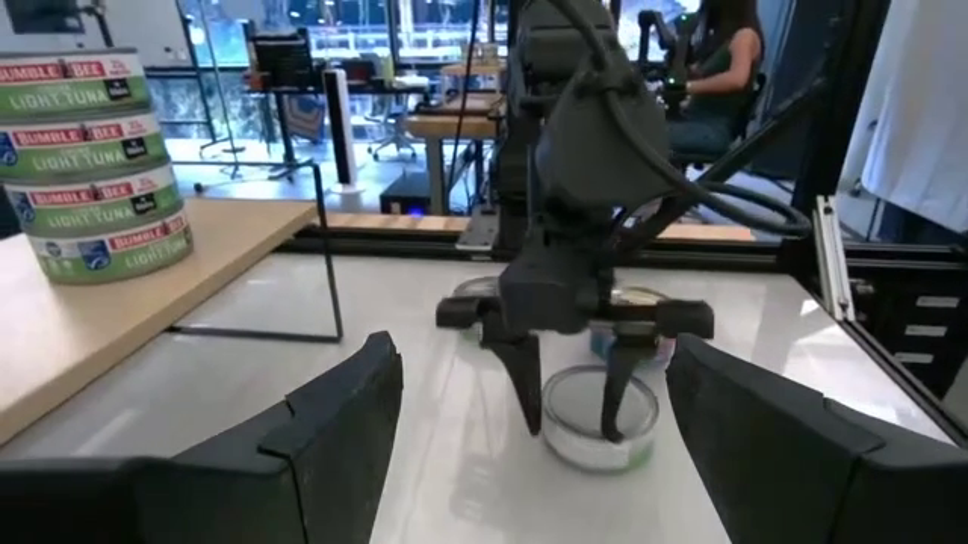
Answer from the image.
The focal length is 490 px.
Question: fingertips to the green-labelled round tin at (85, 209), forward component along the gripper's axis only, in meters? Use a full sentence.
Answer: To be level with the green-labelled round tin at (85, 209), the gripper must still advance 0.174 meters.

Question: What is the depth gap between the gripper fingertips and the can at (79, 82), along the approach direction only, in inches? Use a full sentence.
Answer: In the gripper's forward direction, the gap from the tips to the can at (79, 82) measures 6.9 inches.

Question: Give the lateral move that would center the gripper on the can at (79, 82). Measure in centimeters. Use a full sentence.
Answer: The side-to-side move that centers the gripper on the can at (79, 82) is 22.5 centimeters left.

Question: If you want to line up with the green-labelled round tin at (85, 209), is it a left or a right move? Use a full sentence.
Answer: From the hand's current position, the green-labelled round tin at (85, 209) is to the left.

